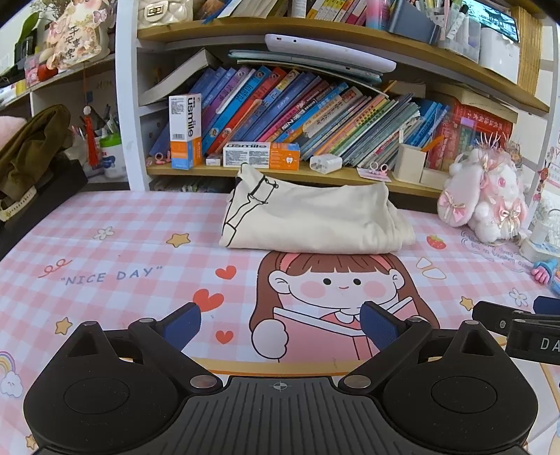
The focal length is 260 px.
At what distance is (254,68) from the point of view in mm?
443

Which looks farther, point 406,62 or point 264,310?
point 406,62

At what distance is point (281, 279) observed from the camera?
0.293 metres

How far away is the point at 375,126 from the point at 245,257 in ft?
1.230

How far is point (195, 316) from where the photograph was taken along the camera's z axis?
0.123 metres

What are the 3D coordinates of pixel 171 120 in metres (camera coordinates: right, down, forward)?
(-0.196, -0.197, 0.422)

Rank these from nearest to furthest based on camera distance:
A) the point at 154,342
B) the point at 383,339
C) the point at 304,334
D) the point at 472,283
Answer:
the point at 154,342, the point at 383,339, the point at 304,334, the point at 472,283

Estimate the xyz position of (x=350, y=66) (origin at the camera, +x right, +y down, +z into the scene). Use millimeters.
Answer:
(119, -277, 377)

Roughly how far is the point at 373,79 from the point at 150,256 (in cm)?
44.5

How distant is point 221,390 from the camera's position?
0.054 meters

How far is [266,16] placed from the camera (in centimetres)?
32.4

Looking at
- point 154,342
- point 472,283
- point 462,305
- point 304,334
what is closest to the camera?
point 154,342

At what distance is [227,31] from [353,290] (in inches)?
18.84

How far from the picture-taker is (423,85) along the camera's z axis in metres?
0.481

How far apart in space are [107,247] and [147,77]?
375 mm

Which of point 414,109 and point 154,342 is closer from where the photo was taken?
point 154,342

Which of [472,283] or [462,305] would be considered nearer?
[462,305]

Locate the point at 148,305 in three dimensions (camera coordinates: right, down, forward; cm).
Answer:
(-14.0, 8.1, 24.4)

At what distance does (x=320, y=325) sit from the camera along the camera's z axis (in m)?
0.240

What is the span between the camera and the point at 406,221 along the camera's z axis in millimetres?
343

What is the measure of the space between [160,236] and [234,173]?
0.632 ft

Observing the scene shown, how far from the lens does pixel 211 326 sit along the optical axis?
9.12 inches

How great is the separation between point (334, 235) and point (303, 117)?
27.7 cm
